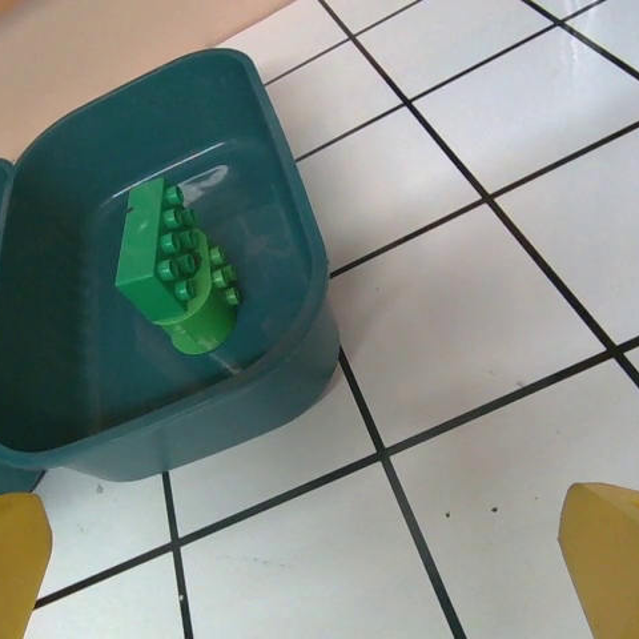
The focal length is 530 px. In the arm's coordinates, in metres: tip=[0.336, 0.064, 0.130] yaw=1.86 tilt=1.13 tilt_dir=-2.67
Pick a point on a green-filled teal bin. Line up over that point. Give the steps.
Green-filled teal bin: at (87, 389)
Spot straight below the gripper: (428, 610)
Error right in the picture ≈ -0.161 m
Error up in the picture ≈ 0.115 m
Picture right, in the arm's axes = (cos(yaw), sin(yaw)) = (cos(1.86), sin(1.86)) = (-0.285, 0.958)
Picture up, in the arm's axes = (-sin(yaw), cos(yaw)) = (-0.958, -0.285)
Move = error right * picture right + error up * picture up = -0.161 * (-0.285, 0.958) + 0.115 * (-0.958, -0.285) = (-0.064, -0.187) m
New position = tip + move = (0.336, 0.064) + (-0.064, -0.187) = (0.272, -0.123) m
Distance to move = sqrt((-0.064)^2 + (-0.187)^2) = 0.198 m
Lined up already (within 0.02 m)? 0.198 >= 0.02, so no
